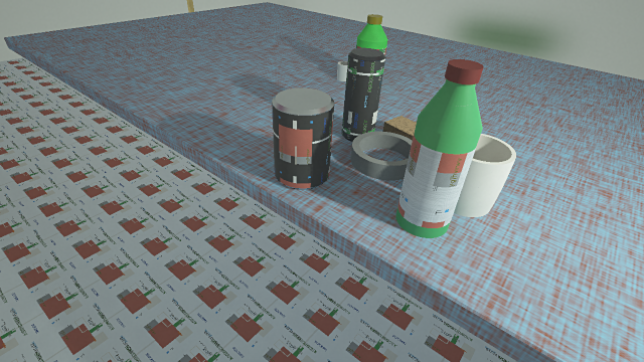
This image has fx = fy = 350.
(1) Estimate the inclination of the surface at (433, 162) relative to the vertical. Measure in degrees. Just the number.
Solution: 0
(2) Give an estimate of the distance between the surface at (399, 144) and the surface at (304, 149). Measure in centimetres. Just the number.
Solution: 18
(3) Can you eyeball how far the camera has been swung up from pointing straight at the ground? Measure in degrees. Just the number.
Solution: 55
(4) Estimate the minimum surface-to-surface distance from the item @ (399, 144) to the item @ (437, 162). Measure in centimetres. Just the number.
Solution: 5
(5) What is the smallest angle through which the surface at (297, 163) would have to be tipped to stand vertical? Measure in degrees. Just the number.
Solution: 0
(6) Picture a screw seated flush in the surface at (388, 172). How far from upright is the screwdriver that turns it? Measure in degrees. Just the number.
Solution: 90
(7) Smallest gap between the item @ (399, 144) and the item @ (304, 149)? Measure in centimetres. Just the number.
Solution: 4
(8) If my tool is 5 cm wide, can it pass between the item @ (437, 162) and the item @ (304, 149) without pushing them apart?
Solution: yes
